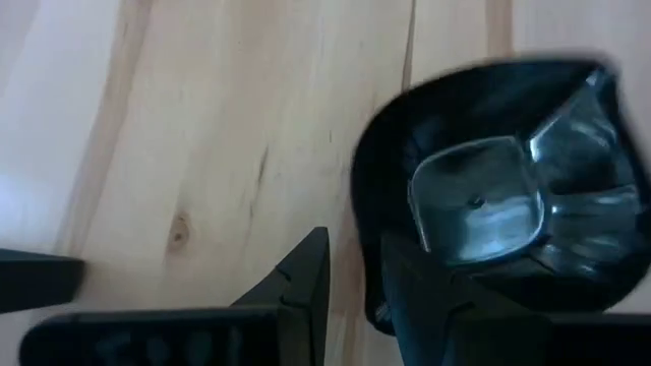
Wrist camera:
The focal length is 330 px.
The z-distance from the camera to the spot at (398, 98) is 0.128 m.
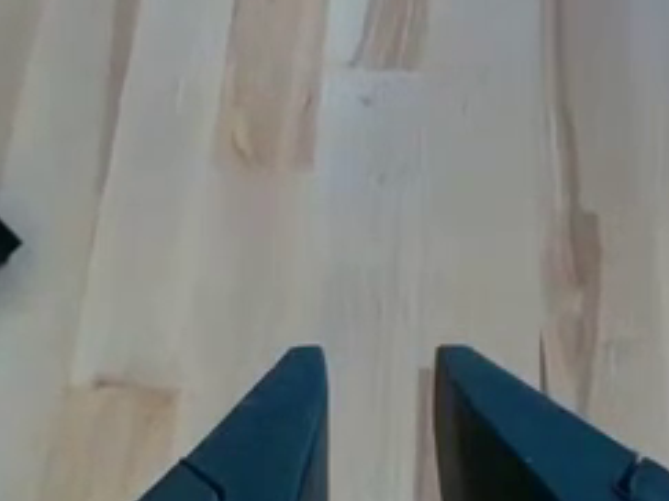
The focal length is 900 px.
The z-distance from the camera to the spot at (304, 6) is 0.395 m.
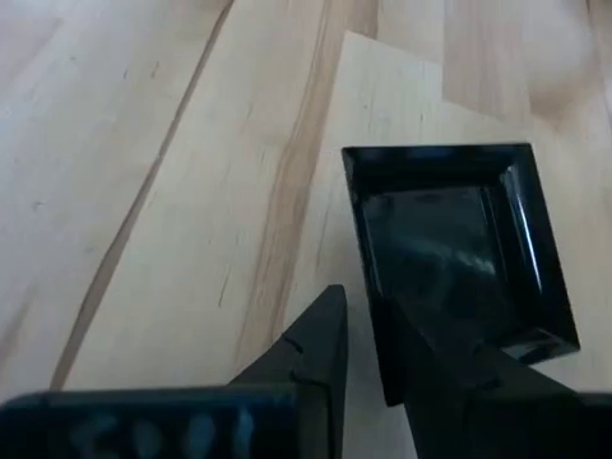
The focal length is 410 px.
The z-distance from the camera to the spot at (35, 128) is 0.116 m.
